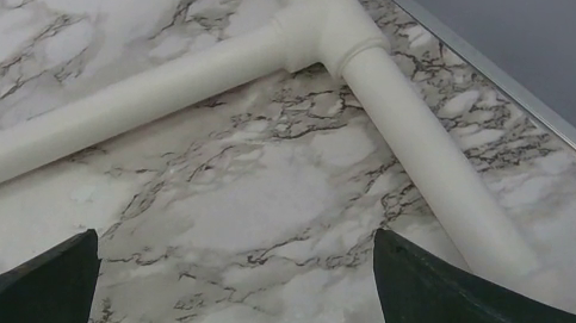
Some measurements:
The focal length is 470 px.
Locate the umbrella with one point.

I can't spot any umbrella.

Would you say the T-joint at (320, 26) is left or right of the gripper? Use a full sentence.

For alignment with the T-joint at (320, 26), the direction of travel is right.

